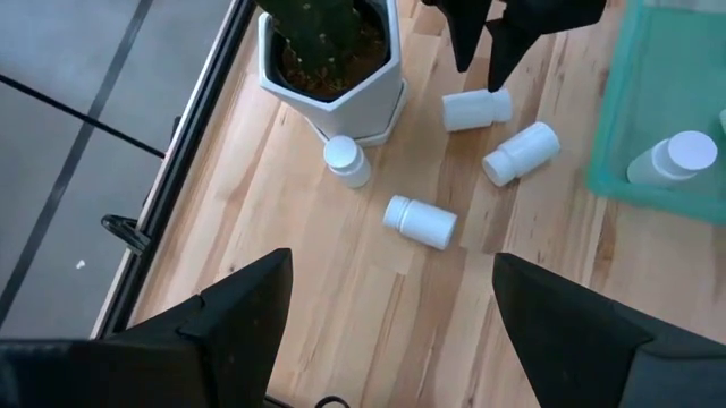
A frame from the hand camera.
Operator: Sorting detections by x descending, would the green basket seen at (664, 101) come before or after an object sitting exactly at the image centre?
A: after
B: before
Robot: B
Operator: Reading the photo as a north-up map, which of the bottle seen at (422, 221) or the cactus seen at (315, 23) would you reach first when walking in from its northern edge?
A: the bottle
B: the cactus
Robot: B
Operator: Looking at a transparency of this image from its reverse side, is the green basket seen at (664, 101) to the left or right?
A: right
B: left
Robot: B
